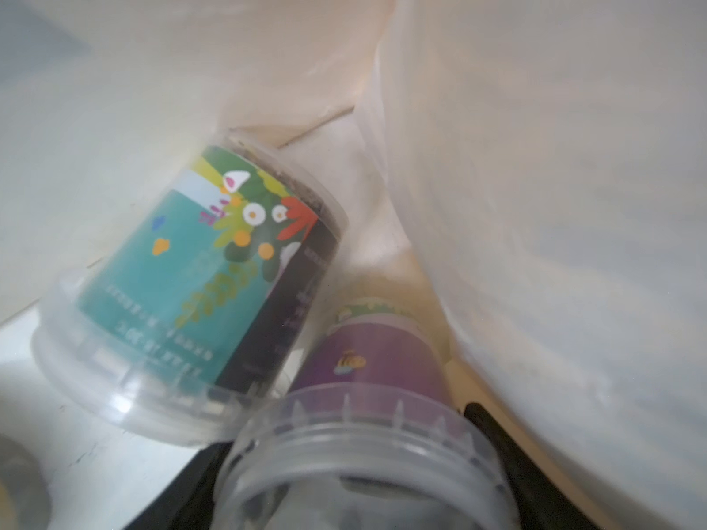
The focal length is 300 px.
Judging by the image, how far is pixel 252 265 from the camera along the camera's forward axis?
9.0cm

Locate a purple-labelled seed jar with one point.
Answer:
(374, 363)

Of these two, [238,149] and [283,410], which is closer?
[283,410]

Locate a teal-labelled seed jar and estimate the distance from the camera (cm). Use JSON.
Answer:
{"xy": [203, 257], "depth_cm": 8.6}

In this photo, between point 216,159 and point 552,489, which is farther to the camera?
point 216,159

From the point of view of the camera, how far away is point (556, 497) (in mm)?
58

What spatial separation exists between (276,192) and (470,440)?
82 millimetres

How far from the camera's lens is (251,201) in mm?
90

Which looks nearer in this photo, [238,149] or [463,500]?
[463,500]

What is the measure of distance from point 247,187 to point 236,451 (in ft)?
0.216

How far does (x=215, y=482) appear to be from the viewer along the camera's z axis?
0.222 ft

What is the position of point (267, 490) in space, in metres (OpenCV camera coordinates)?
(-0.018, 0.045, 0.066)

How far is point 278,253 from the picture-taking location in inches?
3.67

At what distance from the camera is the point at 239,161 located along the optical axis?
0.090 metres

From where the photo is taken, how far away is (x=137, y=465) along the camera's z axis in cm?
14.8

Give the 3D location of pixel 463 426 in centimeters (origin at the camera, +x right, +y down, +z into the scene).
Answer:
(2.7, 3.7, 7.4)

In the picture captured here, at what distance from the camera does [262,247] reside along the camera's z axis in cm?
9.1

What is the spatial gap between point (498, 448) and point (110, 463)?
178mm

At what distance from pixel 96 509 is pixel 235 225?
0.153 m
